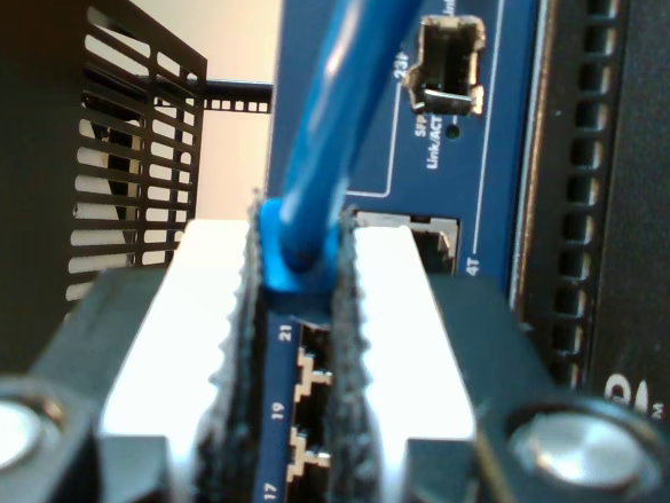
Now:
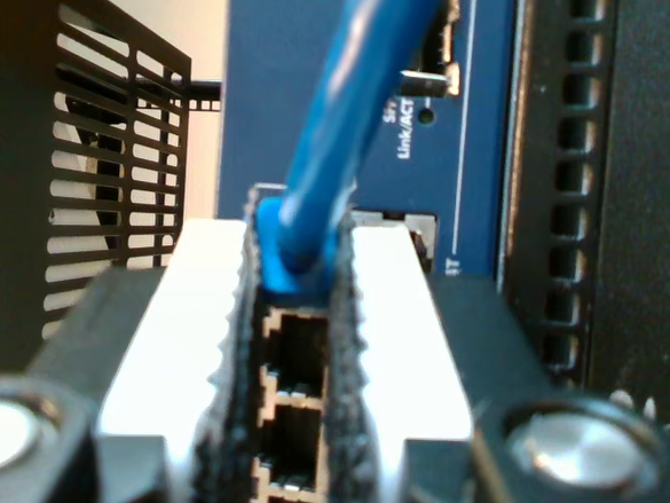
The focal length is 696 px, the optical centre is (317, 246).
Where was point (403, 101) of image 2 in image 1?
[433, 118]
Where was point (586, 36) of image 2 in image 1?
[597, 68]
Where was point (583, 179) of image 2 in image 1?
[590, 191]
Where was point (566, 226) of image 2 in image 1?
[574, 232]
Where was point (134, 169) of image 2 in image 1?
[152, 166]
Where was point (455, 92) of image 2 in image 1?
[478, 111]
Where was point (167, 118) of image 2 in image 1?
[182, 117]
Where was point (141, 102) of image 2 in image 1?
[156, 100]
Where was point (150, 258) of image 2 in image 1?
[163, 253]
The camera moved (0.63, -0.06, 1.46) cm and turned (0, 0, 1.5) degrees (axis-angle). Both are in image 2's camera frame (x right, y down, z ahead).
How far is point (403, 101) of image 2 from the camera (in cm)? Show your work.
Same point in image 1: (433, 118)
Lens distortion: small
Without the rotation = (433, 118) rotated by (0, 0, -1.5) degrees = (430, 115)
Disparity in x = 430 - 403 = 27 px
Pixels from centre = 430 - 317 = 113 px
Depth = (focal length * move right - pixels from centre * move ahead) / disparity = (696 * 0.63 - 113 * 1.46) / 27 = (438.48 - 164.98) / 27 = 273.5 / 27 = 10.1 cm
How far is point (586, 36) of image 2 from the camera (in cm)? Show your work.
Same point in image 1: (597, 68)
Lens distortion: small
Without the rotation = (597, 68) rotated by (0, 0, -1.5) degrees = (592, 61)
Disparity in y = 61 - 36 = 25 px
Pixels from centre = 61 - 246 = -185 px
Depth = (focal length * move down - pixels from centre * move ahead) / disparity = (696 * (-0.06) - (-185) * 1.46) / 25 = (-41.76 - (-270.1)) / 25 = 228.34 / 25 = 9.1 cm
